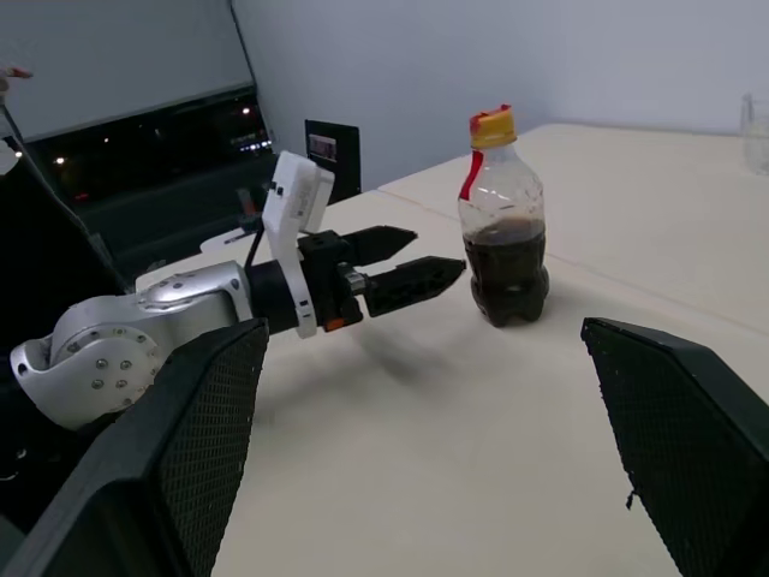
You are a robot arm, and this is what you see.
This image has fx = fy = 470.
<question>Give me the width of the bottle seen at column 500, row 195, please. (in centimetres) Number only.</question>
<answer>5.9</answer>
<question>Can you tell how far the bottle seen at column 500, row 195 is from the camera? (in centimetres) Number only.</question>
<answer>33.0</answer>
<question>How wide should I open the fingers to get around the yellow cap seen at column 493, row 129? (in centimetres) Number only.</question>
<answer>2.9</answer>
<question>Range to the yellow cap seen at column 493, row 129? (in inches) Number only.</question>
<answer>12.5</answer>
